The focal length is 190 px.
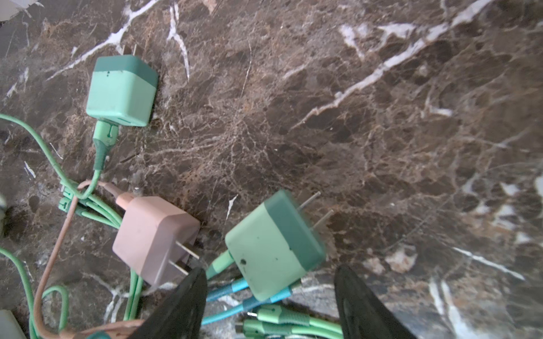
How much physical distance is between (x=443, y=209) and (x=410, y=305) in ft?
0.174

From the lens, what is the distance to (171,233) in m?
0.118

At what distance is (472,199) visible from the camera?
0.335 ft

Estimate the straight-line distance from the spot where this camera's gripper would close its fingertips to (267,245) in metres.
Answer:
0.013

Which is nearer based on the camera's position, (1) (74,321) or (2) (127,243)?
(2) (127,243)

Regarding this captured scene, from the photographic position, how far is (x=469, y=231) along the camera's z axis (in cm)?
10.1

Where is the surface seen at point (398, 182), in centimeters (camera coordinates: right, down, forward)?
(7.5, 0.8, 11.2)

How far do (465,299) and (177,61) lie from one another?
0.243 metres

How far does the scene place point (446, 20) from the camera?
0.369 feet

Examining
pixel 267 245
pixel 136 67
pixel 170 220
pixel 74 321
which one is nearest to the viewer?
pixel 267 245

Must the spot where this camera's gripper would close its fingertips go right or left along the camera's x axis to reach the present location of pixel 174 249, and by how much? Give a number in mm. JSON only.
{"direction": "left", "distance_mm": 61}

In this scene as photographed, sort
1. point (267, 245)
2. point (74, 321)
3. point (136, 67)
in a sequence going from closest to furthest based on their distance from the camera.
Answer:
point (267, 245)
point (136, 67)
point (74, 321)

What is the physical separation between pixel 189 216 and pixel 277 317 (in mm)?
84

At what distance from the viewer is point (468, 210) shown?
102 millimetres

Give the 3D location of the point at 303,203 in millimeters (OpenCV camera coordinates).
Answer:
(21, 22, 124)

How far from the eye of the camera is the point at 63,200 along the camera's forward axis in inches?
6.87

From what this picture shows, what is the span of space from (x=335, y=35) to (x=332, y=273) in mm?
145

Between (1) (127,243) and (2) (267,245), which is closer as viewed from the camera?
(2) (267,245)

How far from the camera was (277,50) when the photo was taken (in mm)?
139

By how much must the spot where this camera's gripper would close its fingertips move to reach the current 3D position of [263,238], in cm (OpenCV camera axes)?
(-0.3, -1.5, 0.8)

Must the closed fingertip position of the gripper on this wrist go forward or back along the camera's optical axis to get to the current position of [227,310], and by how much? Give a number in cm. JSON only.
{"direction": "forward", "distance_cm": 2.4}

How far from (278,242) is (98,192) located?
17.7 centimetres

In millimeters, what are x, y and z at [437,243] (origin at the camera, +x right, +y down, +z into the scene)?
(91, 39, 104)

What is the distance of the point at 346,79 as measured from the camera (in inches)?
4.91

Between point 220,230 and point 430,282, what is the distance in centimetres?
12.9

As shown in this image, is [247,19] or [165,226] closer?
[165,226]

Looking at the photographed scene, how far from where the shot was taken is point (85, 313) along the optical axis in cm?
16.4
